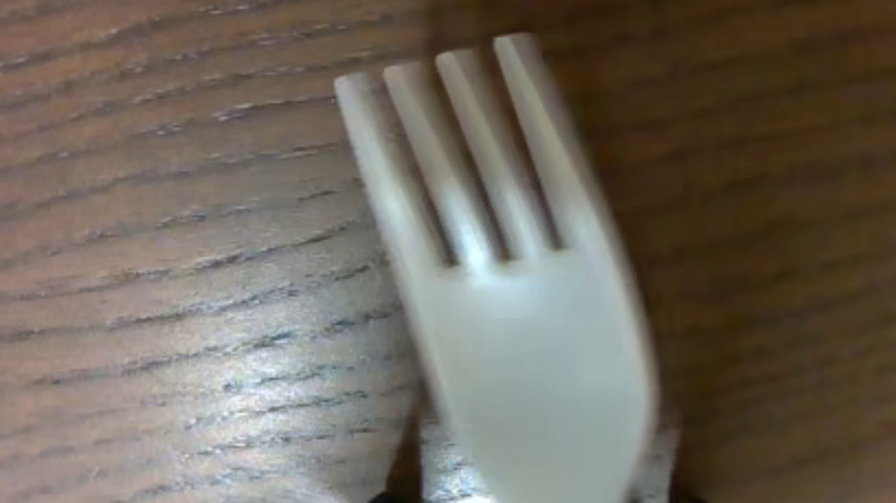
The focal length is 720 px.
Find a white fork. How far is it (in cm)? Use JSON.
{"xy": [525, 317], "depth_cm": 7.9}
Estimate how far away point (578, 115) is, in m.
0.076
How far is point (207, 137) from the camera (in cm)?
7.9
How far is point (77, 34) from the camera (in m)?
0.075
